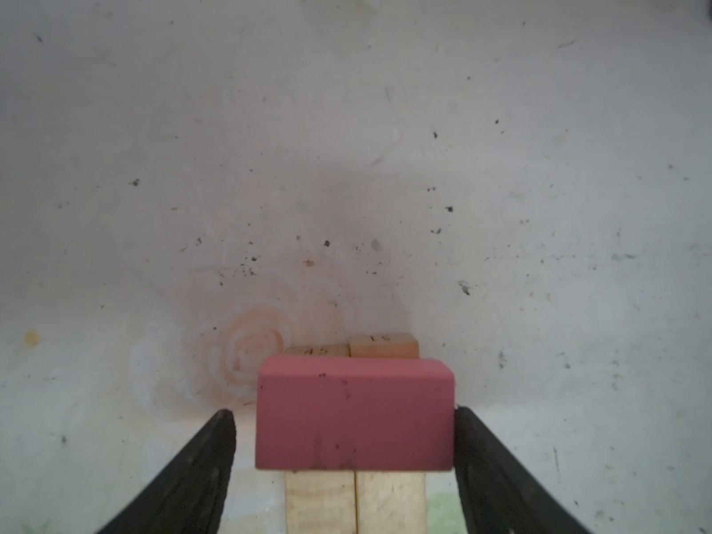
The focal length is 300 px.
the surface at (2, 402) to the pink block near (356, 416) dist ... 13.9 cm.
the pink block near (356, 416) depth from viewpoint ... 9.2 cm.
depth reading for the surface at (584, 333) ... 12.7 cm.
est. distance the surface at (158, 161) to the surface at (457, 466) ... 14.7 cm.
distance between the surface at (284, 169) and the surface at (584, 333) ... 13.7 cm.
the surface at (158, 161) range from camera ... 11.6 cm.
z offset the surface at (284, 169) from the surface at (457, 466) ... 2.4 cm.
